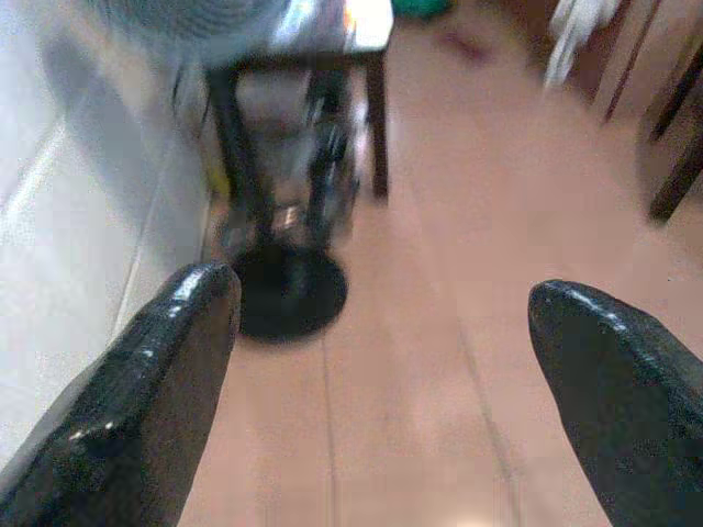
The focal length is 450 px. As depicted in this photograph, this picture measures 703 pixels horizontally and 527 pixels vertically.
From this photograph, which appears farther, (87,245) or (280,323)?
(280,323)

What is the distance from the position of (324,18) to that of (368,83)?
0.159 m

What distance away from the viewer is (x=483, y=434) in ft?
2.613

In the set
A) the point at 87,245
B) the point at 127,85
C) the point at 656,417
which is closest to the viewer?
the point at 656,417

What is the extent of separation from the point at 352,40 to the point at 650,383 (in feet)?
2.913

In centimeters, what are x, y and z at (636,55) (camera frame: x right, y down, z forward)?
(76.7, -56.7, 121.7)

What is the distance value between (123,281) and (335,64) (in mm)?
553

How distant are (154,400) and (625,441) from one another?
0.233ft

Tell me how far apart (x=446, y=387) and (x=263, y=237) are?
0.453 meters

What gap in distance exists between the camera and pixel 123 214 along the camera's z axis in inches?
26.85

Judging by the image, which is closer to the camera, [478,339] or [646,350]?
[646,350]

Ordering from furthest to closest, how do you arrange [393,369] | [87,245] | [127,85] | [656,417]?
[393,369] > [127,85] > [87,245] > [656,417]

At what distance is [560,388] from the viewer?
90 mm

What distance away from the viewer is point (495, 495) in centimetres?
73.6

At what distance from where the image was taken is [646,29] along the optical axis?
45.79 inches

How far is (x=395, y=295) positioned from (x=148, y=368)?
915mm

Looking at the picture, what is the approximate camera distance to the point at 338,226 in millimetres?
1053

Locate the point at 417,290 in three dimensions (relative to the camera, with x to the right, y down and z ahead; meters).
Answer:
(0.135, 0.061, 0.977)

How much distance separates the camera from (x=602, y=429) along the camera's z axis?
0.076m

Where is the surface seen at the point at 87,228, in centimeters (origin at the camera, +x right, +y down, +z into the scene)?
(-35.0, -4.4, 58.0)

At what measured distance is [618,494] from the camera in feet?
0.237

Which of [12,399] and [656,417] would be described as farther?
[12,399]

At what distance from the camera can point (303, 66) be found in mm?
863
